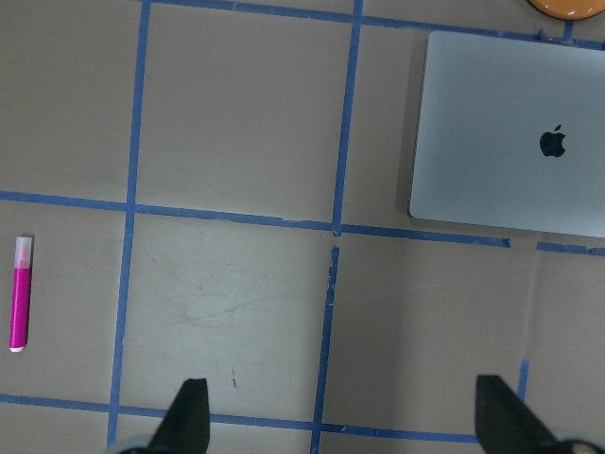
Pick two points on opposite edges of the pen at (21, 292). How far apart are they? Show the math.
Actual span: about 13.3 cm
Endpoints: (17, 351), (25, 236)
Span in pixels = sqrt((25 - 17)^2 + (351 - 236)^2) = 115 px
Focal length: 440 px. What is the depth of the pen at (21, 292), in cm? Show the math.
Depth = focal length * actual span / span in pixels = 440 * 13.3 / 115 = 50.9 cm
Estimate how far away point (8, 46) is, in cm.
48.9
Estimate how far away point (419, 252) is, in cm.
51.0
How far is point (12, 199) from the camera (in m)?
0.498
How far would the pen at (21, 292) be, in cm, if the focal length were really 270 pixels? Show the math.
Depth = focal length * actual span / span in pixels = 270 * 13.3 / 115 = 31.2 cm
